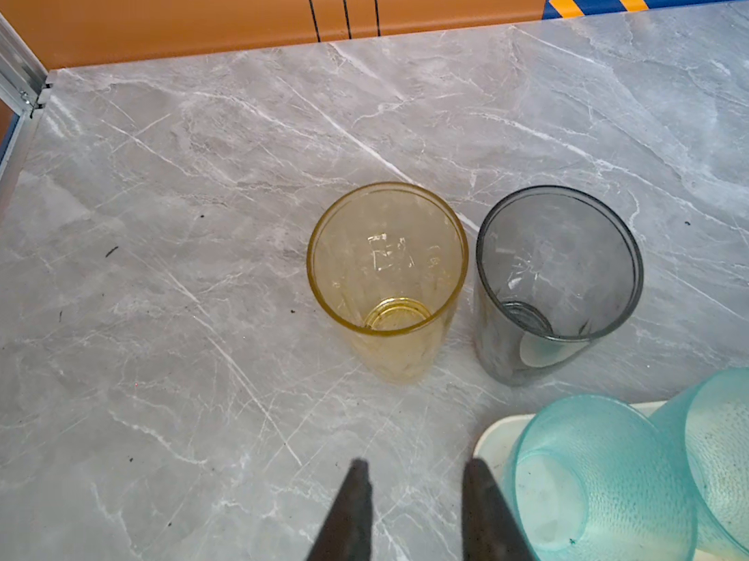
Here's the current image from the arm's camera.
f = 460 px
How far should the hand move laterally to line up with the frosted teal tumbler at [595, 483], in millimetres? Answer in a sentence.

Measured sideways from the fingers, the position of the frosted teal tumbler at [595, 483] is 81 mm to the right.

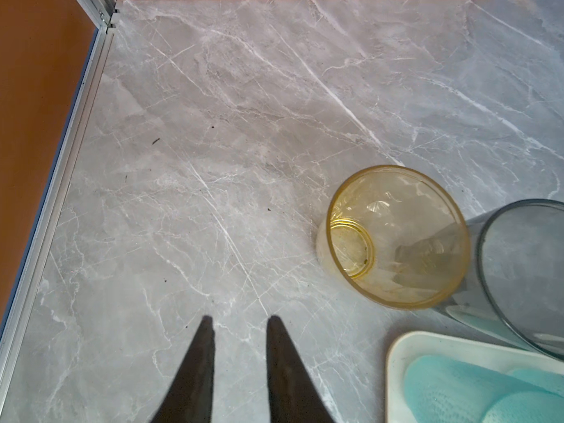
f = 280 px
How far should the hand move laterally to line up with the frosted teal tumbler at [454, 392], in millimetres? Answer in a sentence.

Measured sideways from the fingers, the position of the frosted teal tumbler at [454, 392] is 144 mm to the right.

